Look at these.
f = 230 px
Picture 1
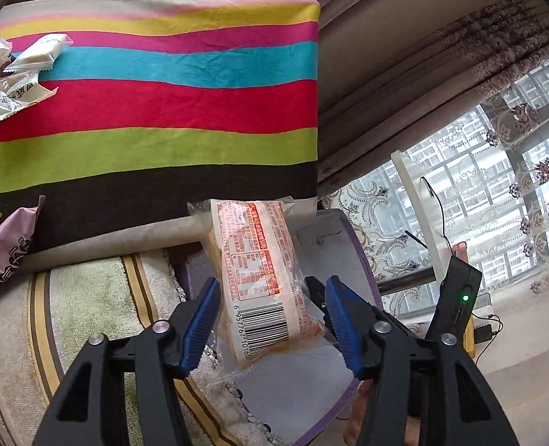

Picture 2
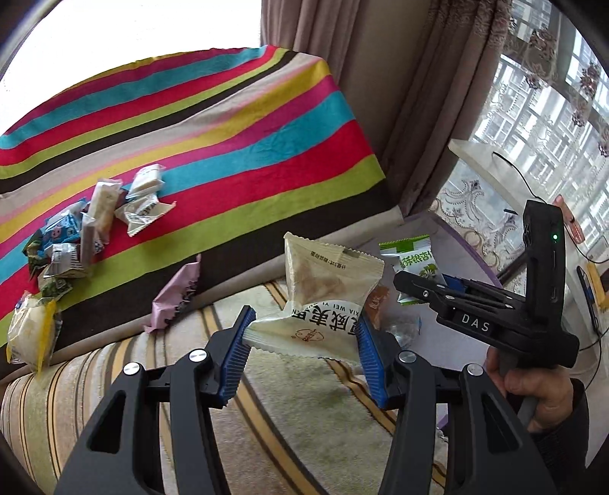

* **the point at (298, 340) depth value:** 3.9 in
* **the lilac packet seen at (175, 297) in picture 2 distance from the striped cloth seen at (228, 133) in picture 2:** 12.8 in
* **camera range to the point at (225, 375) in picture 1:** 5.2 in
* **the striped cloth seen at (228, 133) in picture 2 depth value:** 14.7 in
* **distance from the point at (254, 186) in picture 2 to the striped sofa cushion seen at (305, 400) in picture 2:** 10.6 in
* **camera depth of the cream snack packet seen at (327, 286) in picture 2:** 4.6 in
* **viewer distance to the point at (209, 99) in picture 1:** 9.1 in
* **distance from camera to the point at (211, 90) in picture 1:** 9.3 in
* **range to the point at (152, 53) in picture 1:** 7.7 in
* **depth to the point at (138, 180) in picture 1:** 5.9 in
